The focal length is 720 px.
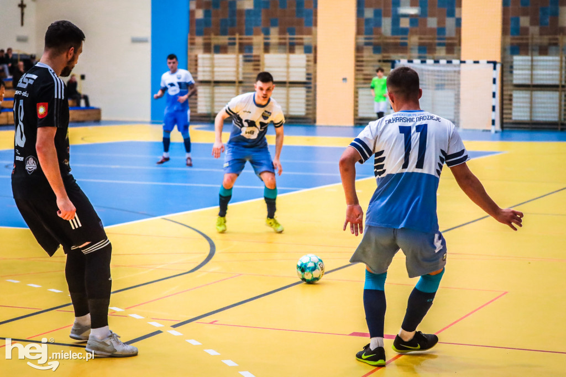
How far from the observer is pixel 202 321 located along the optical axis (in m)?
4.96

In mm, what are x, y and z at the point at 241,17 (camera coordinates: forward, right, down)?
(30781, -1769, -7326)

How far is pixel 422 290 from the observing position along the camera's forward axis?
14.0 ft

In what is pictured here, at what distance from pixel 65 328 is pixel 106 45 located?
29.6 meters

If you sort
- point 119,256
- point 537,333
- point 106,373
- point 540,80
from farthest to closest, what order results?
point 540,80, point 119,256, point 537,333, point 106,373

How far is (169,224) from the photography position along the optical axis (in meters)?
8.77

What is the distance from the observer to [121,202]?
10602 mm

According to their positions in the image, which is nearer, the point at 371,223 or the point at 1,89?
the point at 371,223

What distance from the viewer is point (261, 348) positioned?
443 cm

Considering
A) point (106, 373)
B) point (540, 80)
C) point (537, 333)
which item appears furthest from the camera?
point (540, 80)

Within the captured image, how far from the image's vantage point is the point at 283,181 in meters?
13.3

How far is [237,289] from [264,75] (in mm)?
3205

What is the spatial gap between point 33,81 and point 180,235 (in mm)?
4290

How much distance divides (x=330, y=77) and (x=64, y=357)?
27.0 metres

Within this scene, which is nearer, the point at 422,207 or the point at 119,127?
the point at 422,207

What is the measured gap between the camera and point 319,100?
101ft

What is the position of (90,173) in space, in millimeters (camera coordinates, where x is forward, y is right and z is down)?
(14102, -3791, -288)

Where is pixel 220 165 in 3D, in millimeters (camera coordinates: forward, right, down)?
(16109, -1398, -516)

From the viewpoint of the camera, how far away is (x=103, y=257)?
4.23m

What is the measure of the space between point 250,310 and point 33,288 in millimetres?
1857

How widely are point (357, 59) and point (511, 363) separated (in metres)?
26.7

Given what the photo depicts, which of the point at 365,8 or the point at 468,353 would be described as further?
the point at 365,8

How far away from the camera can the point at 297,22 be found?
3047 centimetres
